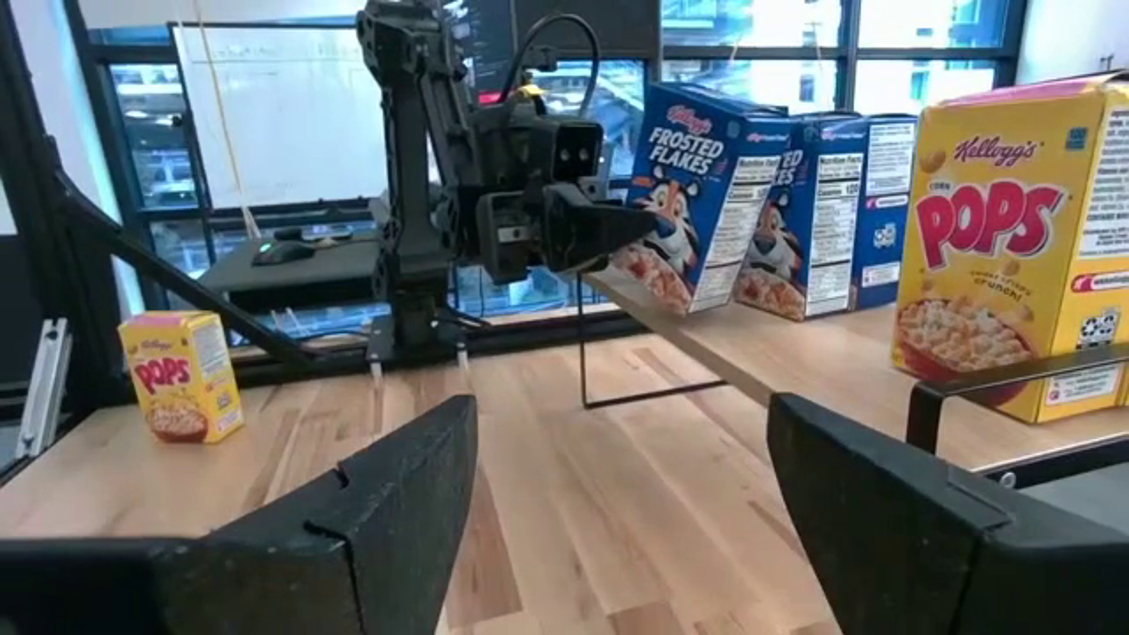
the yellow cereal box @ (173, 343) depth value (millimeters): 522
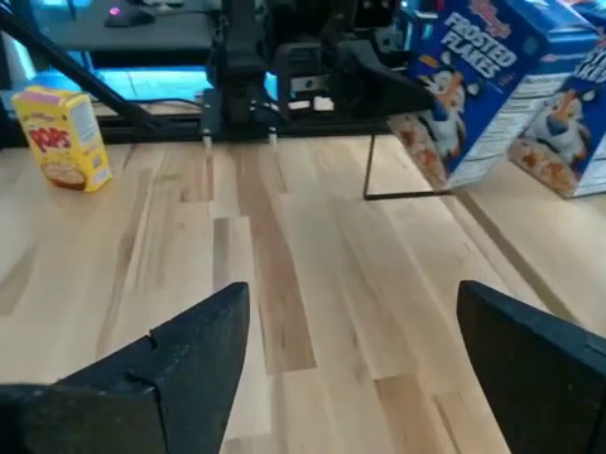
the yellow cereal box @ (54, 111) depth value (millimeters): 473
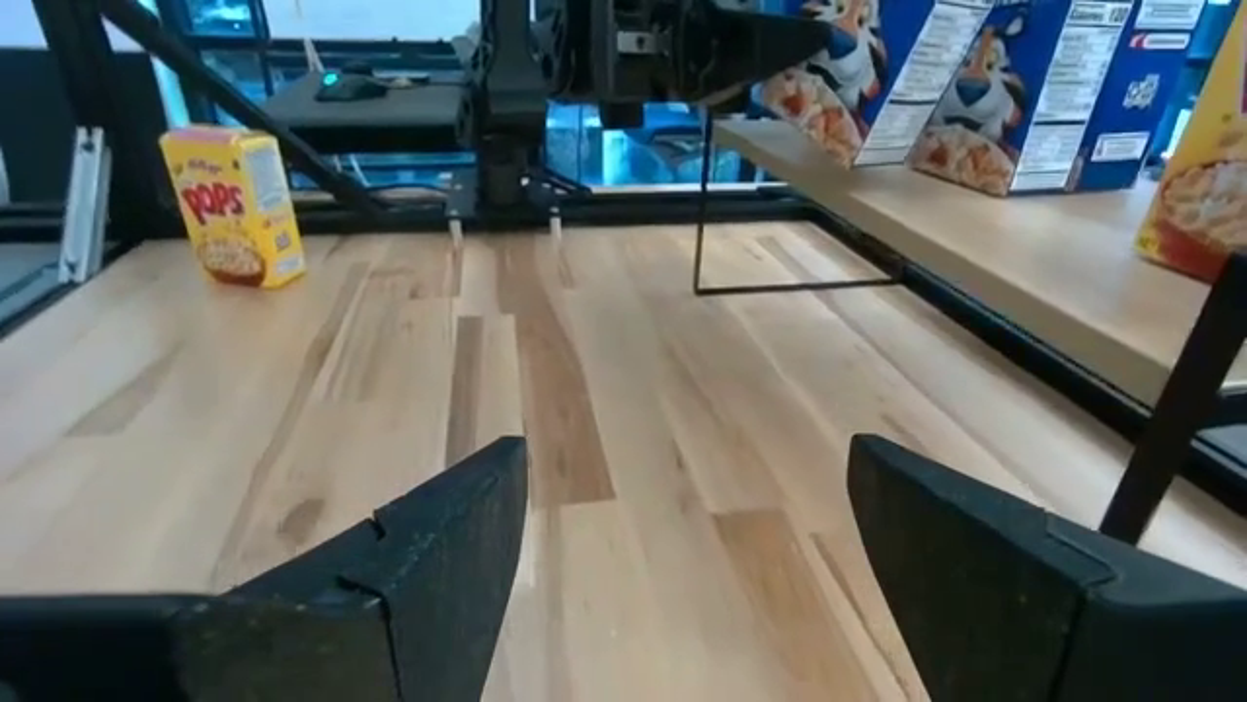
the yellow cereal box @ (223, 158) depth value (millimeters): 487
